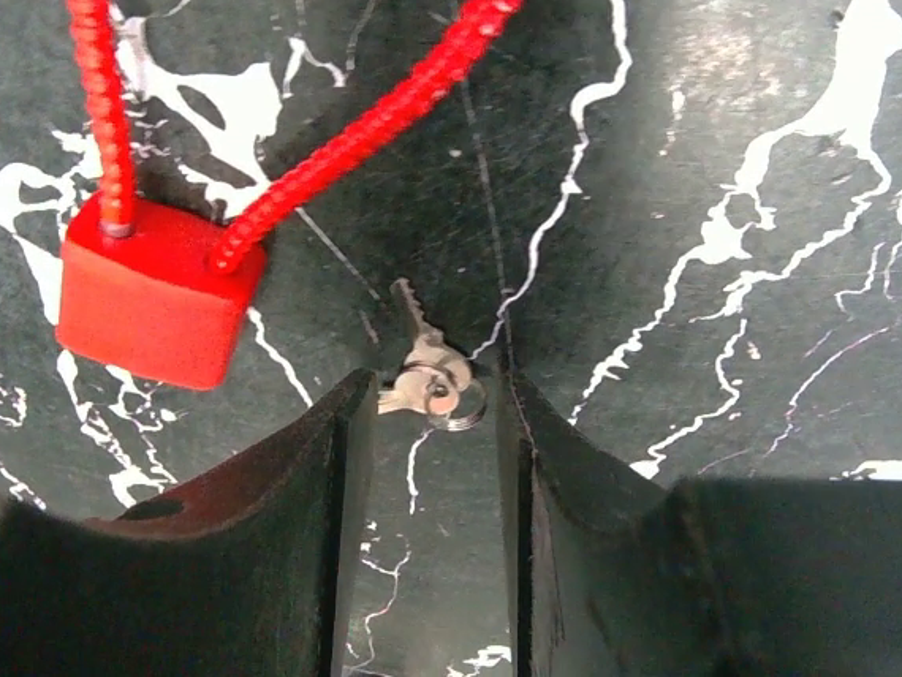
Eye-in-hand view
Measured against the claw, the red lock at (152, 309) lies left.
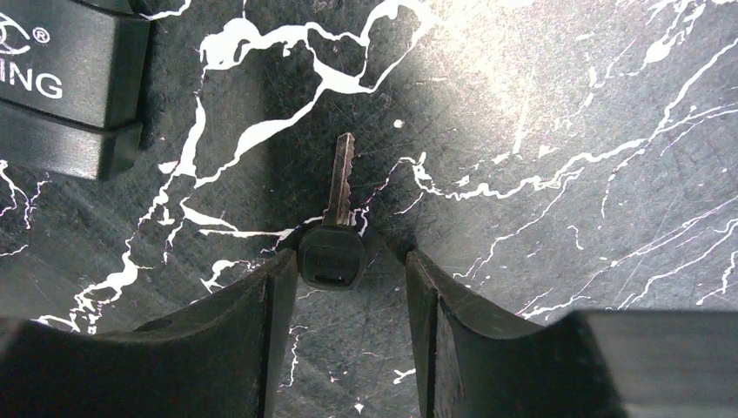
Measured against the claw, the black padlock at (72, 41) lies left.
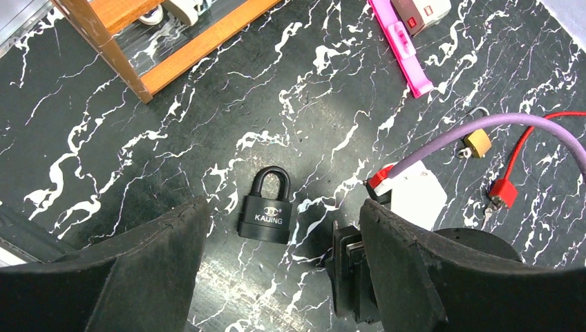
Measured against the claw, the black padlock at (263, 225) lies left.
